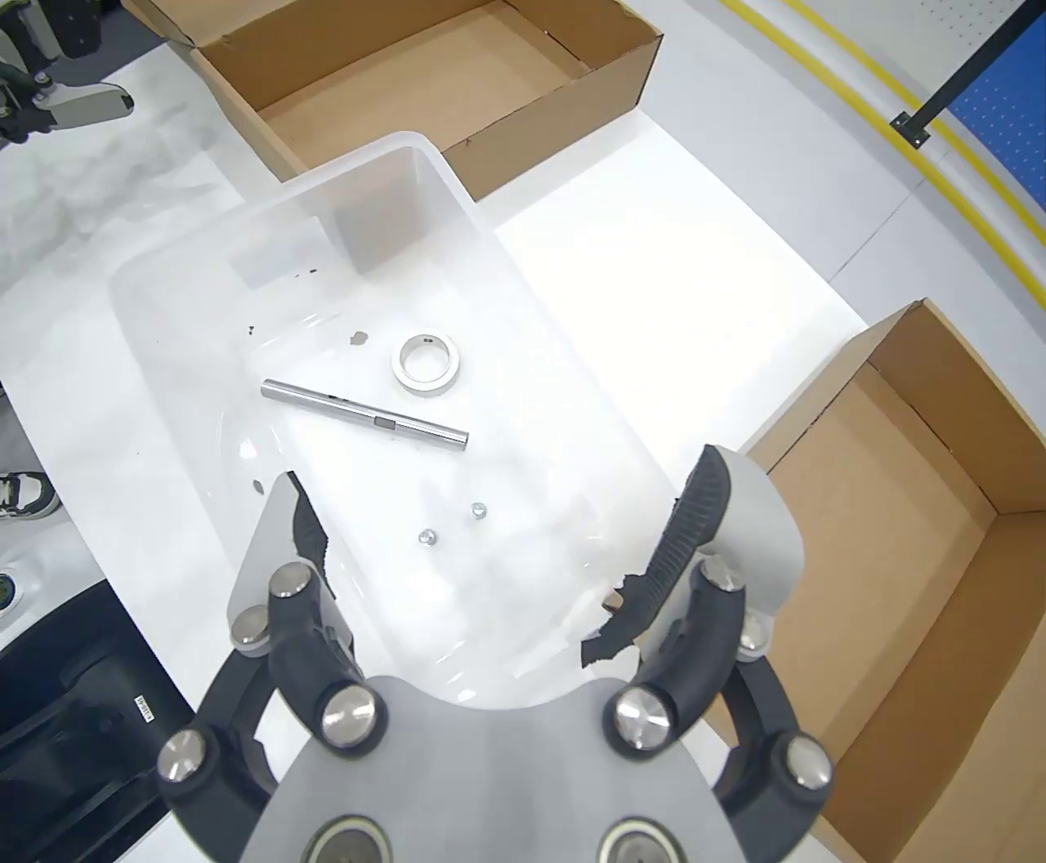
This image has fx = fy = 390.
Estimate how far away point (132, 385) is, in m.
0.291
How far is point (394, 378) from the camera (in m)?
0.300
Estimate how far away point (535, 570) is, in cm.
27.7
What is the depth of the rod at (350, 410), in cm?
28.2
